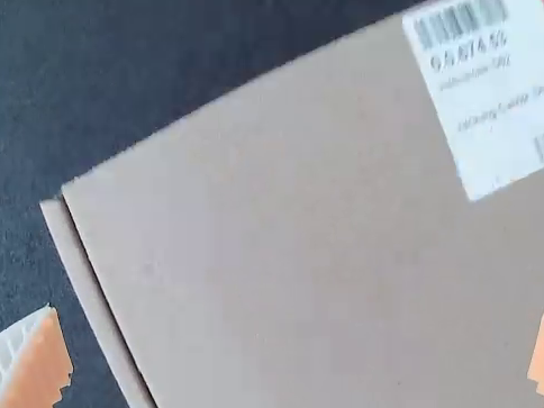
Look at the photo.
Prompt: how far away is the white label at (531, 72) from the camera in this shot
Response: Around 5.6 inches.

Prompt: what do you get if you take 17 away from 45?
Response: 28

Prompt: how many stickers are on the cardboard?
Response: just one

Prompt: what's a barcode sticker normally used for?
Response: it's scanned to identify or keep track of an item.

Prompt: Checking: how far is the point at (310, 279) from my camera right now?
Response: Around 5.8 inches.

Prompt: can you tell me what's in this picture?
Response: a blurry close-up of a flat brownish cardboard item with a printed sticker on it, lying on a dark surface, with bits of the gripper at the edges.

